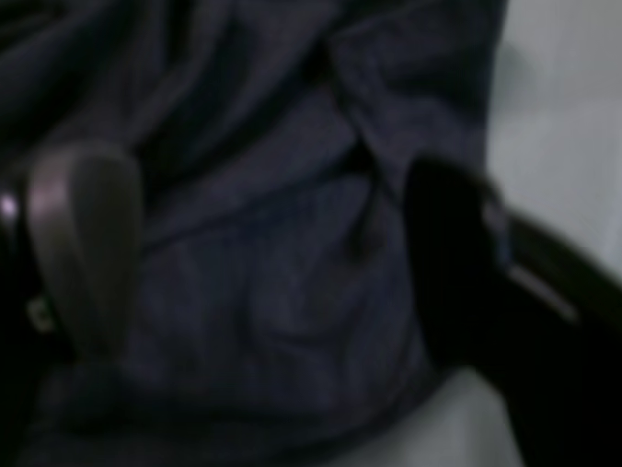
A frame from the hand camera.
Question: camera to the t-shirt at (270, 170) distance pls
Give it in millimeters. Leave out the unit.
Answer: 195

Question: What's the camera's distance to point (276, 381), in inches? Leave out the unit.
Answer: 7.4

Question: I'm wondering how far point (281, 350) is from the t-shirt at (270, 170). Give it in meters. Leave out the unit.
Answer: 0.069

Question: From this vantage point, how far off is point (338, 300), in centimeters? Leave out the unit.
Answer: 19.7

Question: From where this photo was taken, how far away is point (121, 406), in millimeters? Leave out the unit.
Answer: 176

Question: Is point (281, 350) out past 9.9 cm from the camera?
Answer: yep

